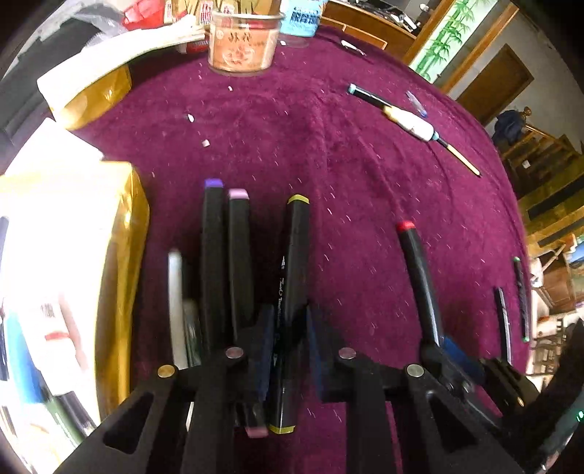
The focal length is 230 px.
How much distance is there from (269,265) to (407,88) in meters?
0.452

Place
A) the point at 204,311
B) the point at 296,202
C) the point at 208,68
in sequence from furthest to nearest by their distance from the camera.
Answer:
the point at 208,68 → the point at 296,202 → the point at 204,311

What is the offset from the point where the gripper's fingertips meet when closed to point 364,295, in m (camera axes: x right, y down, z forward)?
(0.052, -0.005, 0.014)

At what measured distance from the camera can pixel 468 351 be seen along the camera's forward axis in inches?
6.07

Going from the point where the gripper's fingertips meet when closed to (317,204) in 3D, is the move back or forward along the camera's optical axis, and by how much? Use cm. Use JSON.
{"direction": "forward", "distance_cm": 2.7}

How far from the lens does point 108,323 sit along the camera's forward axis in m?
0.074

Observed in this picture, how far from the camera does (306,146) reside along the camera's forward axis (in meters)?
0.174

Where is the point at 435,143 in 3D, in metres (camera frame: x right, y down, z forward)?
(0.217, -0.159, 0.250)

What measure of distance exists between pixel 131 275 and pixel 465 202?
1.157ft

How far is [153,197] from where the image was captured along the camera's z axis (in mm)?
130

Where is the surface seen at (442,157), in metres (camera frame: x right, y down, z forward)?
(0.217, -0.133, 0.242)

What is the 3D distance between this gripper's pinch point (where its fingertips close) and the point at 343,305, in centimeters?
3.7

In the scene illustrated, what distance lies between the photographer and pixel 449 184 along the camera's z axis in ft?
0.732

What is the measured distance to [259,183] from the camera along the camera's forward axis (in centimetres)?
15.2

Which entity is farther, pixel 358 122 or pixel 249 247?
pixel 358 122

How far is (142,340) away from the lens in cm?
10.1

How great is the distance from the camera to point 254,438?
97 mm

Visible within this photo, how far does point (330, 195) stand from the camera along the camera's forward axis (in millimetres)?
163

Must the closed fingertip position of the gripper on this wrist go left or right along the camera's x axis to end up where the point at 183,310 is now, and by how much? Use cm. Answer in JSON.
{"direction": "left", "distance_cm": 5.7}

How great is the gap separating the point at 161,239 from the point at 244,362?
0.305 ft

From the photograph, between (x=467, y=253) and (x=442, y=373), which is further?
(x=467, y=253)

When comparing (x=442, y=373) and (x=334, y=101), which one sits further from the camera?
(x=334, y=101)

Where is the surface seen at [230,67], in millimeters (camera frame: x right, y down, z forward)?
(-64, -202, 179)

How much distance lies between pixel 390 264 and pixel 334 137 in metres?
0.125

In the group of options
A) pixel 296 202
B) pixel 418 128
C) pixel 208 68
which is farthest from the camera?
pixel 418 128

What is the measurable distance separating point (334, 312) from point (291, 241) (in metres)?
0.053

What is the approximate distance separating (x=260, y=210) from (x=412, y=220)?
0.135m
